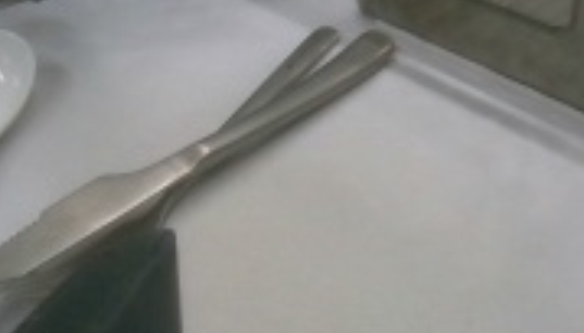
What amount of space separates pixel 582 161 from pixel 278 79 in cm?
12.8

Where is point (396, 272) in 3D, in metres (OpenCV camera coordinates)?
(0.034, 0.035, 0.226)

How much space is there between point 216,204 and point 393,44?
0.360ft

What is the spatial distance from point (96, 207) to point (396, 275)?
0.341 feet

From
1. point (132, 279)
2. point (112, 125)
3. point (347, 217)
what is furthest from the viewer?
point (112, 125)

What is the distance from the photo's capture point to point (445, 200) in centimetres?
24.6

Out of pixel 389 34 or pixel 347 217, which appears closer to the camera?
pixel 347 217

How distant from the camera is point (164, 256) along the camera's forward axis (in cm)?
9.3

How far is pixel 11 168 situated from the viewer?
0.965 ft

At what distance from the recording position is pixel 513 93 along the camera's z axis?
11.21 inches

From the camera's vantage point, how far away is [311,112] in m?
0.291

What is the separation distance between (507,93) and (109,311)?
0.238m

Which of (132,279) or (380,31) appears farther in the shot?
(380,31)

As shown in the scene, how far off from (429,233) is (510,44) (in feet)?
0.298

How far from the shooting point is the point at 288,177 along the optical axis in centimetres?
26.7

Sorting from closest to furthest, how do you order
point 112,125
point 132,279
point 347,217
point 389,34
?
point 132,279 → point 347,217 → point 112,125 → point 389,34

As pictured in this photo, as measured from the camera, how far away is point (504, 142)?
0.867ft

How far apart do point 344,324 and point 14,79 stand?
19.1 centimetres

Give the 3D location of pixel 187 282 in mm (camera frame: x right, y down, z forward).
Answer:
(-34, 39, 236)

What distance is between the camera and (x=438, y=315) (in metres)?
0.211

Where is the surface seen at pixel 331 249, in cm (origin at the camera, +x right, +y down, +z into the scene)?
(1.4, 2.8, 23.8)

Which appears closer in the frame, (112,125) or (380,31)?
(112,125)

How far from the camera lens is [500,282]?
0.217 metres
